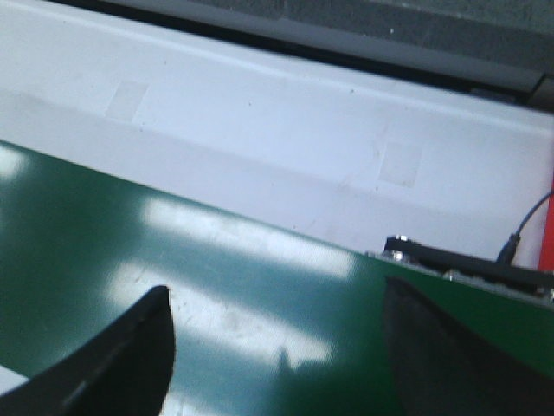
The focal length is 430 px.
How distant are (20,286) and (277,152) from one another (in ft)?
0.738

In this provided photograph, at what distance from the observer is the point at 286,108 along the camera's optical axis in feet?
1.333

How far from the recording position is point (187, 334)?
268 millimetres

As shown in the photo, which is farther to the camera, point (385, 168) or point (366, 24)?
point (385, 168)

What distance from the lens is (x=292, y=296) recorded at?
0.884ft

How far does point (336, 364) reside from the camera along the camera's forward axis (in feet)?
0.827

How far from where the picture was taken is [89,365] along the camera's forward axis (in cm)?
7.5

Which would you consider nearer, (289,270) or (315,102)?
(289,270)

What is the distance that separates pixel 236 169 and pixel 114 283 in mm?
149

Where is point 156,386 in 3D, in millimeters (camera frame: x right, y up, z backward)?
(-27, -42, -97)

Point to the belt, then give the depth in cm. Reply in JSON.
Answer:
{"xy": [130, 235], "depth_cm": 29.8}

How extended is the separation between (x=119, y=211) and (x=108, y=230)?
0.052 feet

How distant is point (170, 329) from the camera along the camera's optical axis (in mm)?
107

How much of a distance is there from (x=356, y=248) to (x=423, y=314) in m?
0.257

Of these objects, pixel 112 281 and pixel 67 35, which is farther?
pixel 67 35

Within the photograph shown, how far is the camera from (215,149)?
1.304ft

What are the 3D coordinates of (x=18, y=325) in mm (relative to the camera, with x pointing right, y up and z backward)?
(-168, -84, -283)

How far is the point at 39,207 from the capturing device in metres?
0.316
